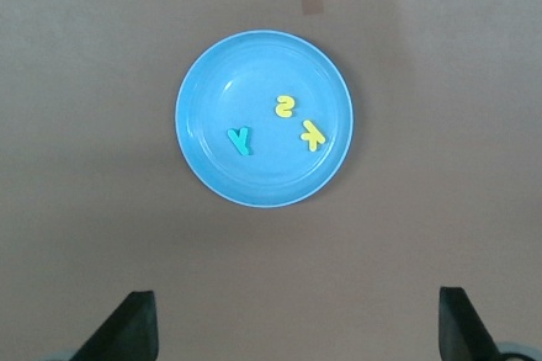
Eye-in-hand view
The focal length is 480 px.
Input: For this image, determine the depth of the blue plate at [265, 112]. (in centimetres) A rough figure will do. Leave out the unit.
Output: 55
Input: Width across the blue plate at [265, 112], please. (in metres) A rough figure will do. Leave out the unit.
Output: 0.20
